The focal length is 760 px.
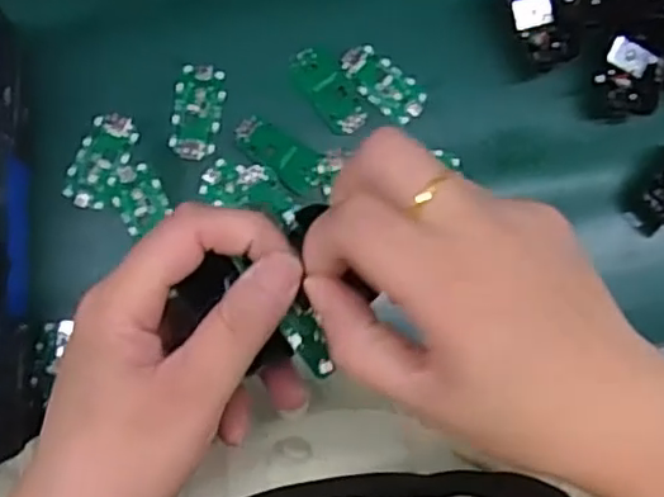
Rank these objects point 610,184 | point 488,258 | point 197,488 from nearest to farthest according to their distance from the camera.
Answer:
point 488,258 < point 197,488 < point 610,184

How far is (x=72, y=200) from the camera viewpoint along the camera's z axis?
50.5cm

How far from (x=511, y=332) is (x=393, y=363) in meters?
0.040

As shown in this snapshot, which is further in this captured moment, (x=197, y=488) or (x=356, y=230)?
(x=197, y=488)

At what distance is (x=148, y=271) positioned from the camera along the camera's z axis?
23.8 centimetres

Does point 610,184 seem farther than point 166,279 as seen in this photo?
Yes

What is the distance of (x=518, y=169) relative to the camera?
544mm

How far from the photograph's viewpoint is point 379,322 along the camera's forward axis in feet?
0.783

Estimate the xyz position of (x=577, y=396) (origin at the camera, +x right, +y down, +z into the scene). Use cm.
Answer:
(6.8, 4.1, 21.1)

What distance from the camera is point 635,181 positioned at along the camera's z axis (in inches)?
22.30

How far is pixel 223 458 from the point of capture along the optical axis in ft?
0.935

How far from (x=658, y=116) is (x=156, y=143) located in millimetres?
363

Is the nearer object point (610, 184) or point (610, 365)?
point (610, 365)

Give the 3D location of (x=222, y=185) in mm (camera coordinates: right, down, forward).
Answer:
(-74, -42, 518)

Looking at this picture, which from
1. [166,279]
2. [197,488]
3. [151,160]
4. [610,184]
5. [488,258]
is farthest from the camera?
[610,184]

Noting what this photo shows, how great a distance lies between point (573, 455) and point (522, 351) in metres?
0.035

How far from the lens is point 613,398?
0.211 m

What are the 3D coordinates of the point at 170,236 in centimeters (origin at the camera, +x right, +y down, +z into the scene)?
(-5.1, -0.4, 24.2)

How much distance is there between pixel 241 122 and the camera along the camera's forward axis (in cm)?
52.2

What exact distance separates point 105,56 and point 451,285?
0.376 m

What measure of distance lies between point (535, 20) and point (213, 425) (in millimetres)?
420

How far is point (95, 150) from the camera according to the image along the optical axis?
20.05 inches

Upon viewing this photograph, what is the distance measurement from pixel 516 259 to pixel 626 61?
392mm
